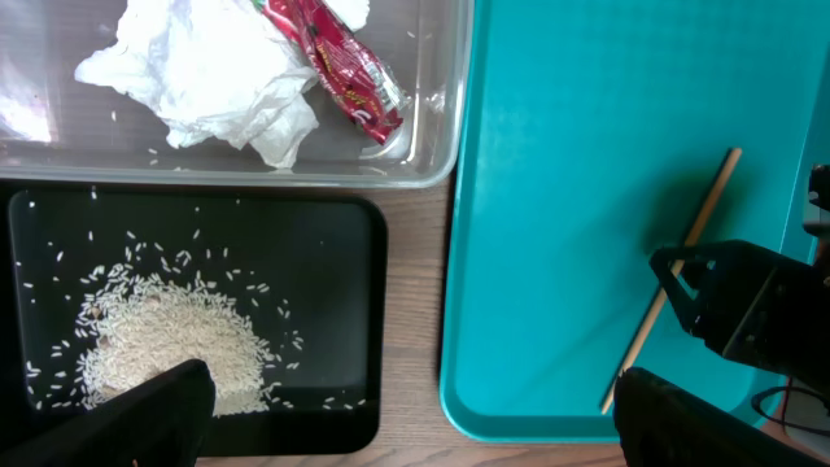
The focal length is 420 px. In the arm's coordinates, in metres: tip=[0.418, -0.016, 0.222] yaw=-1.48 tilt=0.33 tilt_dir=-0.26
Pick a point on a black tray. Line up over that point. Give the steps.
Black tray: at (309, 240)
Spot straight below the gripper: (379, 237)
Error right in the image ≈ -0.051 m
Error up in the image ≈ -0.002 m
Image right, in the arm's axes = (cos(yaw), sin(yaw)) = (cos(-1.48), sin(-1.48)) = (0.091, -0.996)
Image up, in the arm's axes = (-sin(yaw), cos(yaw)) = (0.996, 0.091)
Move = error right × image right + error up × image up = -0.051 × (0.091, -0.996) + (-0.002) × (0.996, 0.091) = (-0.007, 0.051) m
Goal = tip + move = (0.418, -0.016) + (-0.007, 0.051) = (0.411, 0.035) m
Length of the move = √((-0.007)² + 0.051²) = 0.051 m
Lined up before moving (within 0.02 m)? 0.051 ≥ 0.02, so no
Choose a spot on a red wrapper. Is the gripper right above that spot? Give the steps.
Red wrapper: at (355, 77)
Spot straight below the gripper: (379, 237)
Error right in the image ≈ -0.016 m
Error up in the image ≈ 0.107 m
Image right, in the arm's axes = (cos(yaw), sin(yaw)) = (cos(-1.48), sin(-1.48)) = (0.091, -0.996)
Image up, in the arm's axes = (-sin(yaw), cos(yaw)) = (0.996, 0.091)
Move = error right × image right + error up × image up = -0.016 × (0.091, -0.996) + 0.107 × (0.996, 0.091) = (0.105, 0.026) m
Goal = tip + move = (0.418, -0.016) + (0.105, 0.026) = (0.523, 0.010) m
Length of the move = √(0.105² + 0.026²) = 0.108 m
Lined up (within 0.02 m)? 0.108 ≥ 0.02, so no
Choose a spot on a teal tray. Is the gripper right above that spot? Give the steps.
Teal tray: at (627, 86)
Spot straight below the gripper: (379, 237)
Error right in the image ≈ 0.186 m
Error up in the image ≈ 0.115 m
Image right, in the arm's axes = (cos(yaw), sin(yaw)) = (cos(-1.48), sin(-1.48)) = (0.091, -0.996)
Image up, in the arm's axes = (-sin(yaw), cos(yaw)) = (0.996, 0.091)
Move = error right × image right + error up × image up = 0.186 × (0.091, -0.996) + 0.115 × (0.996, 0.091) = (0.131, -0.175) m
Goal = tip + move = (0.418, -0.016) + (0.131, -0.175) = (0.549, -0.191) m
Length of the move = √(0.131² + (-0.175)²) = 0.219 m
Lined up (within 0.02 m)? 0.219 ≥ 0.02, so no
